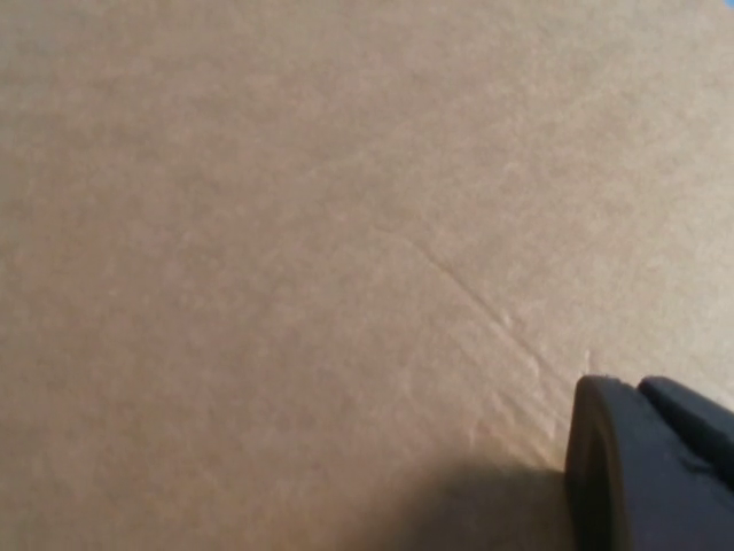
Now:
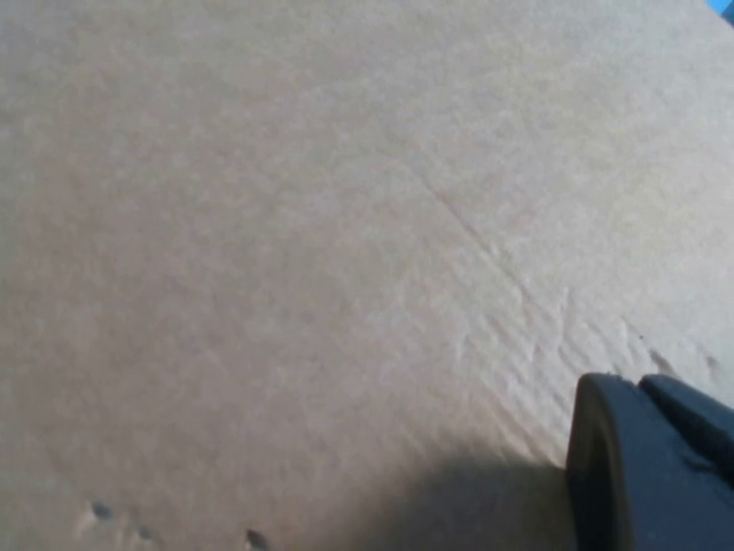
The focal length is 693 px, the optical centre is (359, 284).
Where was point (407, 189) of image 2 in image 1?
[409, 266]
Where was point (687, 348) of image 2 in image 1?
[727, 402]
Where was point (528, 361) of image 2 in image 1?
[548, 439]
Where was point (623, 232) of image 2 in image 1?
[648, 279]
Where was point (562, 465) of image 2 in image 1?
moved
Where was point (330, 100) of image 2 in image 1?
[325, 181]
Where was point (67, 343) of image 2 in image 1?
[65, 482]
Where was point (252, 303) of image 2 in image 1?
[251, 414]
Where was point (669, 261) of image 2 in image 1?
[701, 305]
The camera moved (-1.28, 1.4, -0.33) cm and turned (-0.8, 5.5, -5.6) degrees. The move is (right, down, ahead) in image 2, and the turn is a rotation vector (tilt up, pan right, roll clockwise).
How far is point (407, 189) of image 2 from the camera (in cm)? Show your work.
In image 1: (409, 266)
Lens distortion: small
Corrected for the turn = (409, 266) rotated by (0.8, -5.5, 5.6) degrees = (344, 258)
Shift in y = 258 - 189 = 69 px
Pixels from centre = 258 - 284 = -26 px
Depth = (focal length * move down - pixels from centre * move ahead) / shift = (693 * 1.4 - (-26) * (-0.33)) / 69 = (970.2 - 8.58) / 69 = 961.62 / 69 = 13.9 cm
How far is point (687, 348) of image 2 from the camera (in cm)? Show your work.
In image 1: (727, 402)
Lens distortion: small
Corrected for the turn = (727, 402) rotated by (0.8, -5.5, 5.6) degrees = (633, 418)
Shift in y = 418 - 348 = 70 px
Pixels from centre = 418 - 284 = 134 px
Depth = (focal length * move down - pixels from centre * move ahead) / shift = (693 * 1.4 - 134 * (-0.33)) / 70 = (970.2 - (-44.22)) / 70 = 1014.42 / 70 = 14.5 cm
